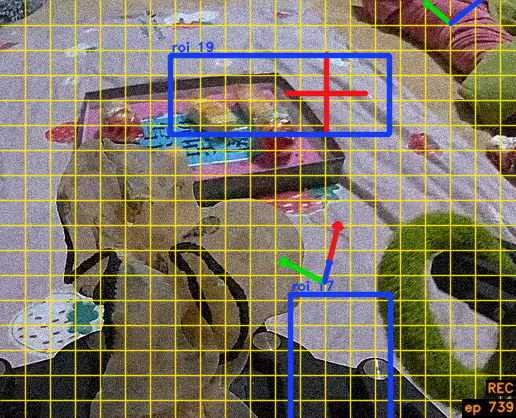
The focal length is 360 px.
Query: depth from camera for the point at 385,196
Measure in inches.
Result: That's 15.6 in.
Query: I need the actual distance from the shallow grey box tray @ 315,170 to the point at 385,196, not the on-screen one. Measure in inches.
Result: The distance is about 3.4 in.
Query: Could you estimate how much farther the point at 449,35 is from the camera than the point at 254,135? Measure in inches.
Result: Around 10.1 in deeper.
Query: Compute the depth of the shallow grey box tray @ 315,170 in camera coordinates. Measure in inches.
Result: Its depth is about 15.7 in.
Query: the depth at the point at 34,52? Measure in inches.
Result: Looks like 23.9 in.
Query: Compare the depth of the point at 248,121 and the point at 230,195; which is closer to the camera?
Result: The point at 230,195, by the look of it.
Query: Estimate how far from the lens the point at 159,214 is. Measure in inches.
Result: Somewhere near 3.6 in.
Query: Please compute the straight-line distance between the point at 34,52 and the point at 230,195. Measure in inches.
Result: ~23.4 in
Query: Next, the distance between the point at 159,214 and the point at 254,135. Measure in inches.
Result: It's about 15.3 in.
